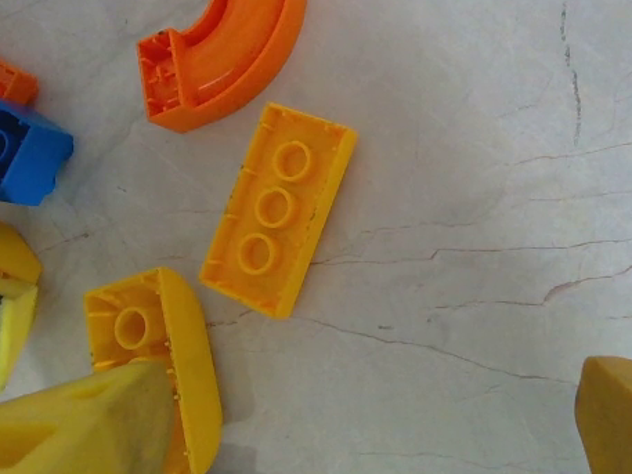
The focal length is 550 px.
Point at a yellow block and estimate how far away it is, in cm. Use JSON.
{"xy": [267, 235], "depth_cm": 17.8}
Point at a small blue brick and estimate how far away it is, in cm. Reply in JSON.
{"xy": [8, 152], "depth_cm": 20.2}
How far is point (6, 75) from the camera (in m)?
0.23
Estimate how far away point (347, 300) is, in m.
0.17
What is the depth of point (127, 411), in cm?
7.8
